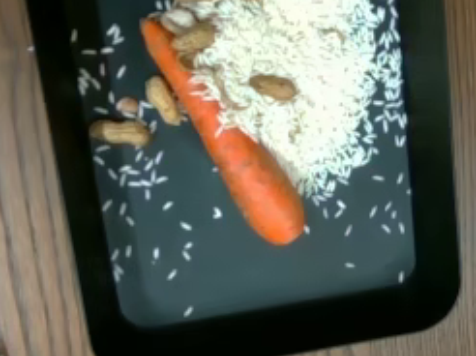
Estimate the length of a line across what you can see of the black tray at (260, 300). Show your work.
Actual size ~ 20.5 cm
Edge pixels: (46, 104), (445, 73)
Apparent size = sqrt((445 - 46)**2 + (104 - 73)**2) = 400 px
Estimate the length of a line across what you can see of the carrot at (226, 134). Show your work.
Actual size ~ 12.6 cm
Edge pixels: (154, 20), (293, 239)
Apparent size = sqrt((293 - 154)**2 + (239 - 20)**2) = 259 px
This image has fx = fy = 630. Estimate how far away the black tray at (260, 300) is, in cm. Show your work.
Distance from the camera = focal length * actual size / apparent size = 630 * 20.5 / 400 = 32.3 cm
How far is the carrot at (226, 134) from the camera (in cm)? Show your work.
Distance from the camera = focal length * actual size / apparent size = 630 * 12.6 / 259 = 30.6 cm
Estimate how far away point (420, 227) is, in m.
0.352
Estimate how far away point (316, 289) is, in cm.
34.9
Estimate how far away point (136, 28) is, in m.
0.306
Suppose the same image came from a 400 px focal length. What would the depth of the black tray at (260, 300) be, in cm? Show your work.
Distance from the camera = focal length * actual size / apparent size = 400 * 20.5 / 400 = 20.5 cm
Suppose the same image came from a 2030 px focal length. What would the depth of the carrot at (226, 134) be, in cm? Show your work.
Distance from the camera = focal length * actual size / apparent size = 2030 * 12.6 / 259 = 98.8 cm
